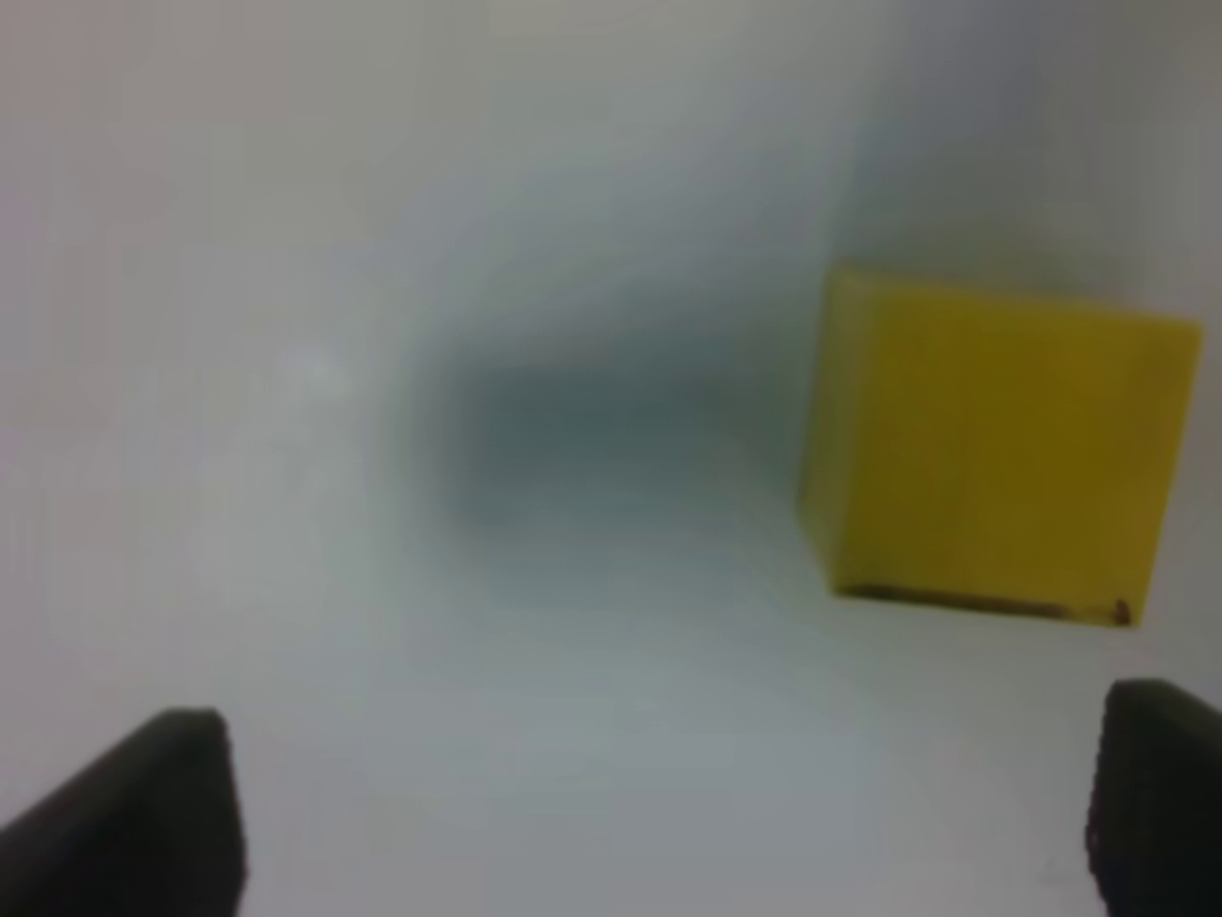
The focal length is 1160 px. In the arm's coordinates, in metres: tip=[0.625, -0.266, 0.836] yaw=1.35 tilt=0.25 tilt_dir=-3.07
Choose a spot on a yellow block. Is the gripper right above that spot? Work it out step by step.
Yellow block: at (993, 447)
Spot straight below the gripper: (647, 577)
Error right in the image ~ 0.042 m
Error up in the image ~ 0.029 m
Image right, in the arm's axes = (cos(yaw), sin(yaw)) = (cos(1.35), sin(1.35)) = (0.219, 0.976)
Image up, in the arm's axes = (-sin(yaw), cos(yaw)) = (-0.976, 0.219)
Move = error right * image right + error up * image up = 0.042 * (0.219, 0.976) + 0.029 * (-0.976, 0.219) = (-0.019, 0.047) m
New position = tip + move = (0.625, -0.266) + (-0.019, 0.047) = (0.606, -0.219) m
Distance to move = sqrt((-0.019)**2 + 0.047**2) = 0.051 m
Lined up (within 0.02 m)? 0.051 >= 0.02, so no
